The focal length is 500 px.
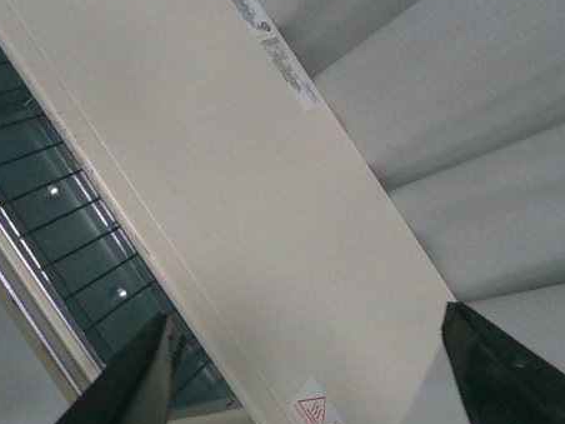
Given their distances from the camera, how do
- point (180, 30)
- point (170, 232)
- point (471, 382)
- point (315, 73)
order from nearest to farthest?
point (471, 382), point (170, 232), point (180, 30), point (315, 73)

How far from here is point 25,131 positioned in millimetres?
375

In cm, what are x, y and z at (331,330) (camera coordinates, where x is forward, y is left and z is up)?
(27.5, -2.7, -6.5)

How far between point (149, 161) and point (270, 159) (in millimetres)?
87

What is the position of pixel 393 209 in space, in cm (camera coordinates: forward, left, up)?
(37.2, -8.0, 0.2)

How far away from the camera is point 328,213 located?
318mm

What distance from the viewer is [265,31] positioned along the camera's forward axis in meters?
0.35

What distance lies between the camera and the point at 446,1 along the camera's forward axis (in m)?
0.29

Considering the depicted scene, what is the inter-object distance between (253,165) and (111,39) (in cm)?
10.2

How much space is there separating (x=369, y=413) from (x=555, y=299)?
0.15m

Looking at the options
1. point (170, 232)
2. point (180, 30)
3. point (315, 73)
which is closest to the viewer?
point (170, 232)

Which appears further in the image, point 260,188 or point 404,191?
point 404,191

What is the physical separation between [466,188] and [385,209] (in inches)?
2.28

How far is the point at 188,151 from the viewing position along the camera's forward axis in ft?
0.84

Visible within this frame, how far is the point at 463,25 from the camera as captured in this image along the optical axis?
0.29 meters

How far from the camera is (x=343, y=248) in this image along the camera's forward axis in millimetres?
313

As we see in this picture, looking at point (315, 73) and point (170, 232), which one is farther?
point (315, 73)

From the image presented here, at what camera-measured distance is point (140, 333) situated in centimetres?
9.4

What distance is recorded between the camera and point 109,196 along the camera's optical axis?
8.42 inches

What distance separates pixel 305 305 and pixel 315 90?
0.17 meters

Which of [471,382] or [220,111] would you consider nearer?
[471,382]

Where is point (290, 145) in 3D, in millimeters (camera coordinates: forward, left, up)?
(320, -5, 42)
